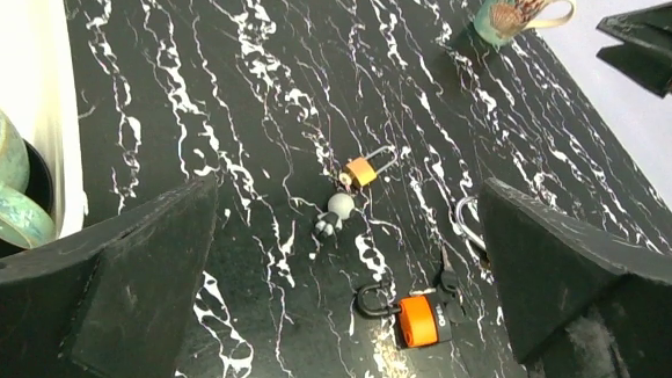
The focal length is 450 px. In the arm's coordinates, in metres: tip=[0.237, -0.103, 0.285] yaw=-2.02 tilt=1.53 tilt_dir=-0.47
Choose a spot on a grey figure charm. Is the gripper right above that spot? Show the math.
Grey figure charm: pixel (336, 212)
Where the gripper would land: (207, 353)
Offset right in the picture ≈ 0.097 m
Offset up in the picture ≈ 0.135 m
Picture right, in the arm's axes = (cos(yaw), sin(yaw)) = (cos(-2.02), sin(-2.02)) = (-0.434, -0.901)
Picture up, in the arm's axes = (-sin(yaw), cos(yaw)) = (0.901, -0.434)
Move = offset right × picture right + offset up × picture up = 0.097 × (-0.434, -0.901) + 0.135 × (0.901, -0.434) = (0.080, -0.146) m
Goal = tip + move = (0.237, -0.103) + (0.080, -0.146) = (0.317, -0.249) m
Length of the move = √(0.080² + (-0.146)²) = 0.166 m
Lined up (within 0.02 m)? 0.166 ≥ 0.02, so no
